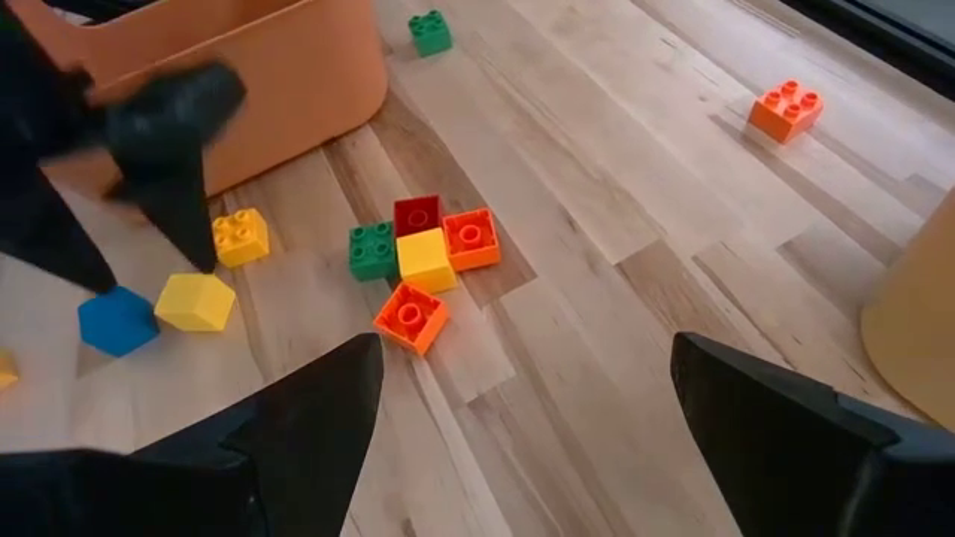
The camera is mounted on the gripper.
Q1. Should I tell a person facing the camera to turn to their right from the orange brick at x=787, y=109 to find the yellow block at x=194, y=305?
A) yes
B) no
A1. A

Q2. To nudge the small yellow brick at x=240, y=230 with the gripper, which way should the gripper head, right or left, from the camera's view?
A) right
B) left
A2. B

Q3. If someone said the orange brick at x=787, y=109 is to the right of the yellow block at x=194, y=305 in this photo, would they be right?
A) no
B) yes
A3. B

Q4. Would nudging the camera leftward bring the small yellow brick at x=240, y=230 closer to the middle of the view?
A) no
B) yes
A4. B

